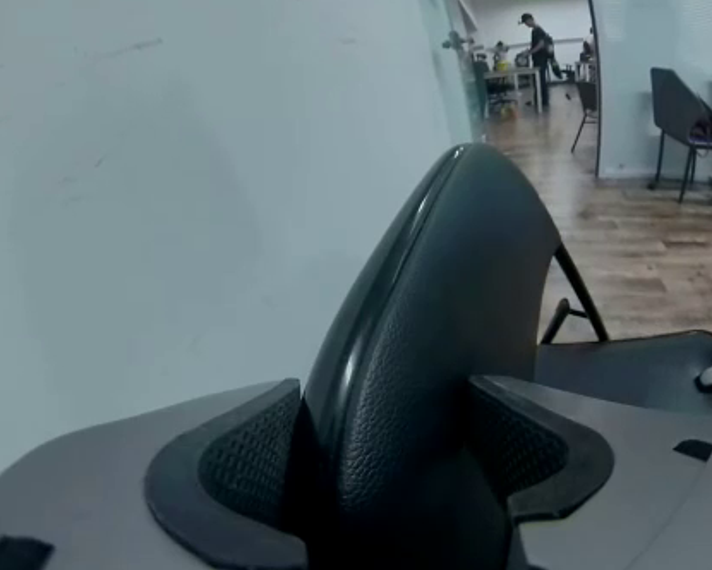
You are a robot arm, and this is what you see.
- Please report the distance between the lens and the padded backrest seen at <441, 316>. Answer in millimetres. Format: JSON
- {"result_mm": 94}
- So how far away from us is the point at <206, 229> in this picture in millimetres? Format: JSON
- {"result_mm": 237}
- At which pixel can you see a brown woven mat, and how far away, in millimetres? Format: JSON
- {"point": null, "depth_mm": null}
